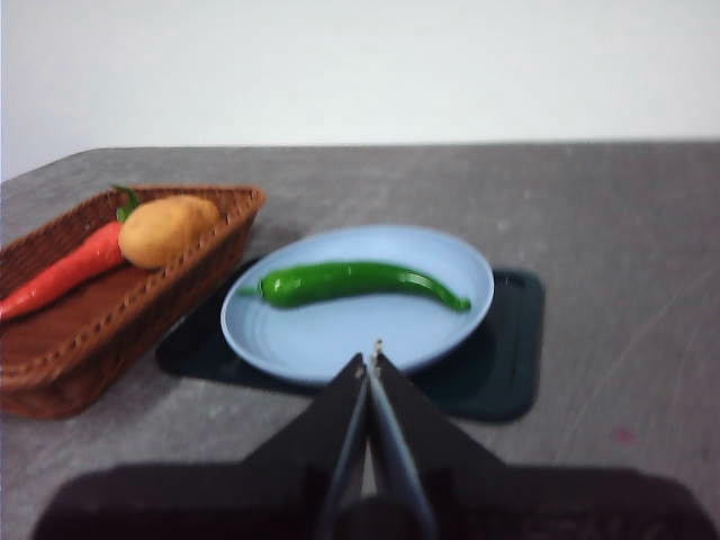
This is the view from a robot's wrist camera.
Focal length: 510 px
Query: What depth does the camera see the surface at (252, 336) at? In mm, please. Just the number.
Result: 368
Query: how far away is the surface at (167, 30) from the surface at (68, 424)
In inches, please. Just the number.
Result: 26.8
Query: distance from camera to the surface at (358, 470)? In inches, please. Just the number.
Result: 4.2
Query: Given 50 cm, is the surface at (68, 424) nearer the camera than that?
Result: yes
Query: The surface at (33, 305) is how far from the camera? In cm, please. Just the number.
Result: 41.5
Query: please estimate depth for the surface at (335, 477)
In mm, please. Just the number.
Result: 80
